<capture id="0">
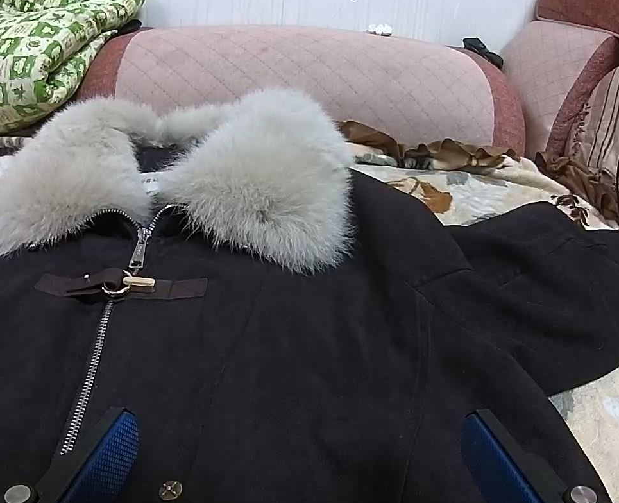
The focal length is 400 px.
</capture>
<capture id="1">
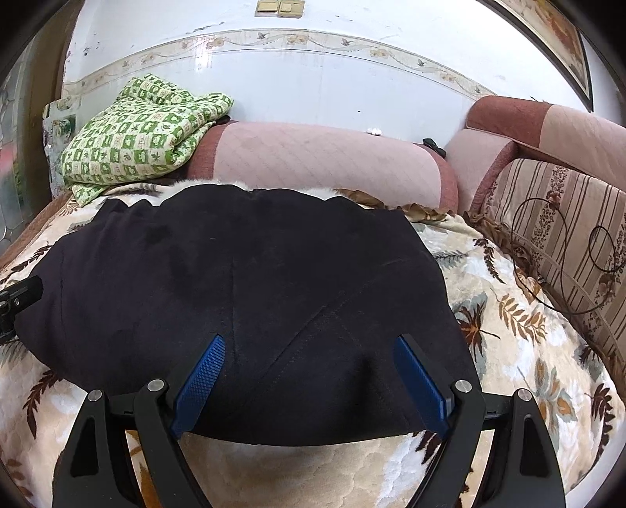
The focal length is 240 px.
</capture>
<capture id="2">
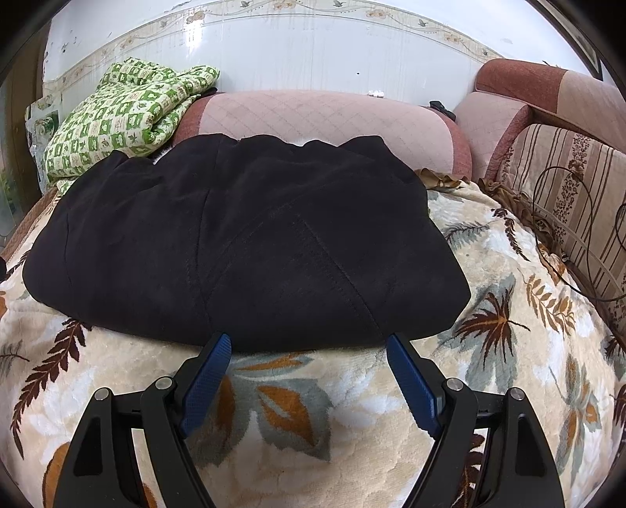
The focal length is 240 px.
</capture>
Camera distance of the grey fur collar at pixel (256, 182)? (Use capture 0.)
It's about 0.290 m away.
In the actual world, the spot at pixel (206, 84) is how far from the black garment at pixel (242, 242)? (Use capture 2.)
It's about 0.683 m.
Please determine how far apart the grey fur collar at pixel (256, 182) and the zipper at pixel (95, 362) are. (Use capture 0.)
Close to 0.169 m.
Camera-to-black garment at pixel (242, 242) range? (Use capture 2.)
That's 0.139 m.
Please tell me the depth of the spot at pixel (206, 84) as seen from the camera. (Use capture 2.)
Somewhere near 0.494 m.
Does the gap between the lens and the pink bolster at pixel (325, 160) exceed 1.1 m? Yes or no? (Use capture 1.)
No
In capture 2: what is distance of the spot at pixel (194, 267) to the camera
0.131 m, roughly.
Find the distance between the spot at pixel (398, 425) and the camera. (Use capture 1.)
Close to 0.120 m.
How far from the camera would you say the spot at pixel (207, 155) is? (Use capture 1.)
The camera is 0.537 m from the spot at pixel (207, 155).
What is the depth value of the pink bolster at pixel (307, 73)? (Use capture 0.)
Depth: 0.571 m.
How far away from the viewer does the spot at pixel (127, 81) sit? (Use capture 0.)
The camera is 0.538 m from the spot at pixel (127, 81).
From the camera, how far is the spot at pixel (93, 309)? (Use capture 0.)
I'd say 0.233 m.
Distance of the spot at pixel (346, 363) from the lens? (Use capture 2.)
It's 0.185 m away.
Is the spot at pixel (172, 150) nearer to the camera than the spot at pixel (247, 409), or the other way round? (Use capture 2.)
Closer: the spot at pixel (247, 409)
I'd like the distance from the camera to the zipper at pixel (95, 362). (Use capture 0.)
I'd estimate 0.199 m.
